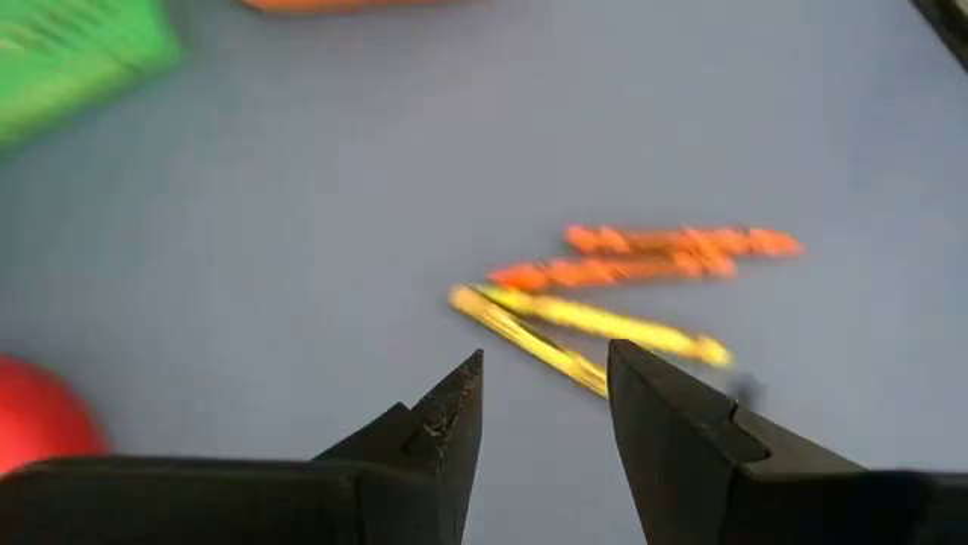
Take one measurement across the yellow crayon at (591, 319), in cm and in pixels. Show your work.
Actual span ≈ 9.9 cm
Edges: (473, 288), (731, 356)
Span in pixels = √((731 - 473)² + (356 - 288)²) = 267 px
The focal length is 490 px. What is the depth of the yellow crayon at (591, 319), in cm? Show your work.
Depth = focal length × actual span / span in pixels = 490 × 9.9 / 267 = 18.2 cm
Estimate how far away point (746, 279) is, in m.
0.195
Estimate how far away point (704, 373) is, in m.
0.180
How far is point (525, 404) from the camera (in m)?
0.175
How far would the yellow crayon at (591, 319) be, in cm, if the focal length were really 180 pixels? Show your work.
Depth = focal length × actual span / span in pixels = 180 × 9.9 / 267 = 6.7 cm
